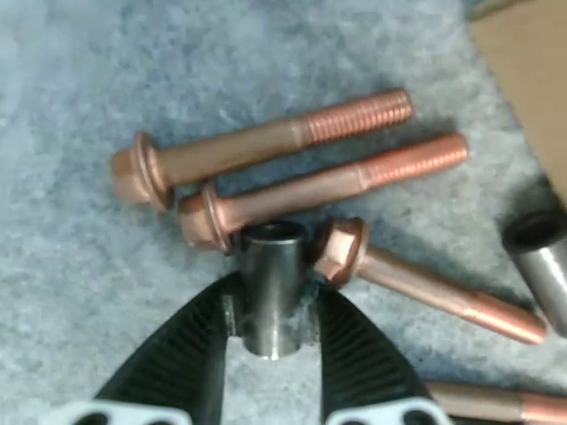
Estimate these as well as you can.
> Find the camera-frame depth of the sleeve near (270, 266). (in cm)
about 10.0 cm
